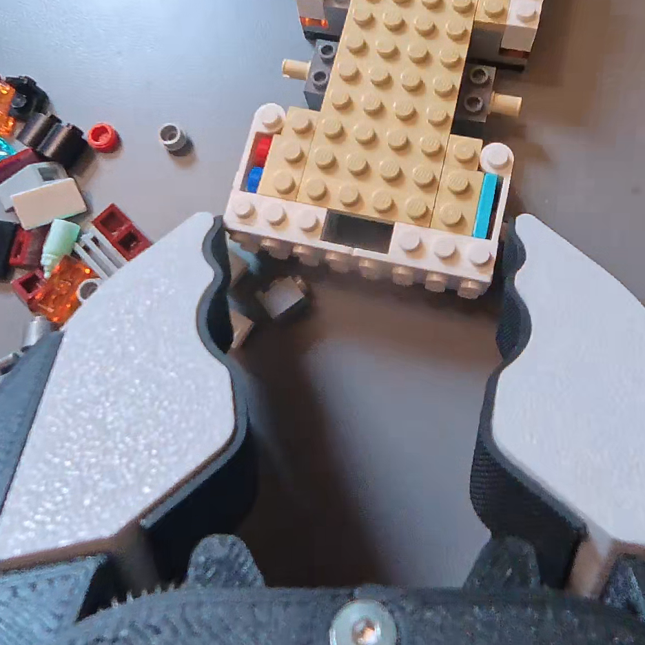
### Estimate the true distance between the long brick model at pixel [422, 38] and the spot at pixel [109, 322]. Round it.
I get 4 inches.

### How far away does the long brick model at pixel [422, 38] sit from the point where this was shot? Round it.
Around 5 inches.

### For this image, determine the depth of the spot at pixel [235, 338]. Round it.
Estimated at 6 inches.

